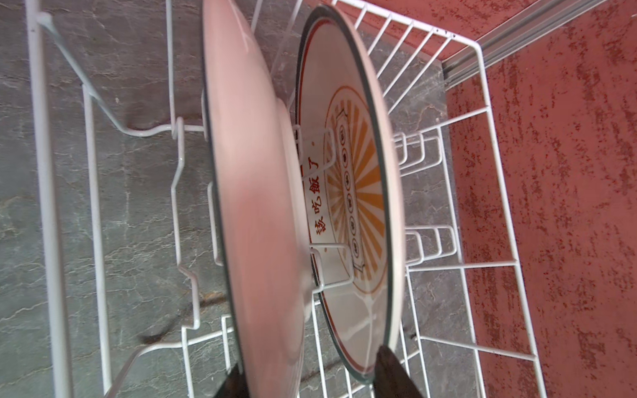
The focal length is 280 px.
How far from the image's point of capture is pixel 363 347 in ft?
0.51

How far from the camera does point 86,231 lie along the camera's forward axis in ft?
0.62

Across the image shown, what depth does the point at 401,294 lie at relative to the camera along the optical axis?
0.302 feet

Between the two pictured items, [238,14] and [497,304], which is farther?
[497,304]

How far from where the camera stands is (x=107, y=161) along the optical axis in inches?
7.94

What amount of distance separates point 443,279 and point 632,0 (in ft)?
1.24

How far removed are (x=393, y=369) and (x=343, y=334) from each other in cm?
11.1

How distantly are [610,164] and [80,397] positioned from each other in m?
0.55

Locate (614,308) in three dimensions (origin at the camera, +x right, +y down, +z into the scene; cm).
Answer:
(34.7, 12.1, 33.5)

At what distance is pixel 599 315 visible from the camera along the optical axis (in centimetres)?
34.6

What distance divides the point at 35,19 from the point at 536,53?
21.35 inches

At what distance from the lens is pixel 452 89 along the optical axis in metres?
0.52

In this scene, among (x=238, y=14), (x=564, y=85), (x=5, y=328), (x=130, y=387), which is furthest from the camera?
(x=564, y=85)

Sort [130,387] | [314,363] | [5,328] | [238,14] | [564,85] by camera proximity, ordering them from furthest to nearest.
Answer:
[564,85] → [314,363] → [130,387] → [5,328] → [238,14]

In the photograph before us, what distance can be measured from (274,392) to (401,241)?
5.4cm

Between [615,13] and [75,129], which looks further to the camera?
[615,13]

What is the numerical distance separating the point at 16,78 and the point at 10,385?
17.9cm

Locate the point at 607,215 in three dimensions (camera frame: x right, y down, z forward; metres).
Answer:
(0.347, 0.020, 0.346)

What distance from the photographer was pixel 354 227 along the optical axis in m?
0.18

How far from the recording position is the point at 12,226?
0.17 metres

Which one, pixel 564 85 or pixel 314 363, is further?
pixel 564 85

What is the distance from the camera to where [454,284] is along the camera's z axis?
1.286ft

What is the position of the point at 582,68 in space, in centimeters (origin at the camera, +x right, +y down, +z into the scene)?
(34.1, -15.7, 37.5)
